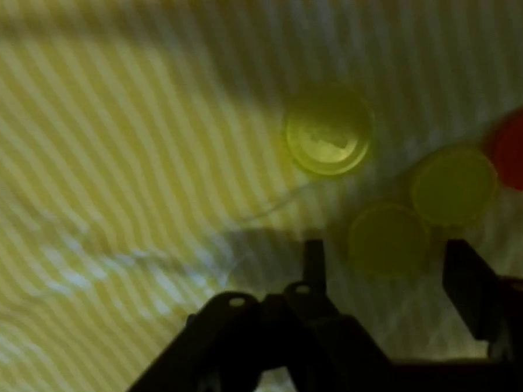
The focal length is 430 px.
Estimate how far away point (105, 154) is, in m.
0.148
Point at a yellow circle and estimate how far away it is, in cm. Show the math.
Location: (454, 185)
Edge pixels: (412, 186), (496, 186)
Apparent size = 496 - 412 = 84 px
True size ≈ 3.0 cm
Depth = focal length × true size / apparent size = 430 × 3.0 / 84 = 15.4 cm
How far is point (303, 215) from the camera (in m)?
0.160
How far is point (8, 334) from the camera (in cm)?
18.1
